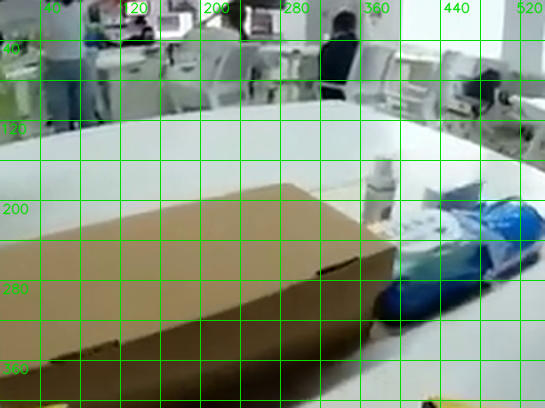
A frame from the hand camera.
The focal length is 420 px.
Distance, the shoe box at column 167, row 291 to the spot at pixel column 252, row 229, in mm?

101 millimeters

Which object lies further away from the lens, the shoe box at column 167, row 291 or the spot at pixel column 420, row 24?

The spot at pixel column 420, row 24

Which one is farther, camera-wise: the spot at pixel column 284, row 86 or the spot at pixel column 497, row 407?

The spot at pixel column 284, row 86

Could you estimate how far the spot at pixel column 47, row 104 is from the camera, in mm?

2507 millimeters

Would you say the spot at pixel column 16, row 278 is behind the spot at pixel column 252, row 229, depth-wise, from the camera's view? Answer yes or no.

No

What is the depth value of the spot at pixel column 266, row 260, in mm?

290 millimeters

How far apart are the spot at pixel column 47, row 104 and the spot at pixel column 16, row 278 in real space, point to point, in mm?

2741 millimeters

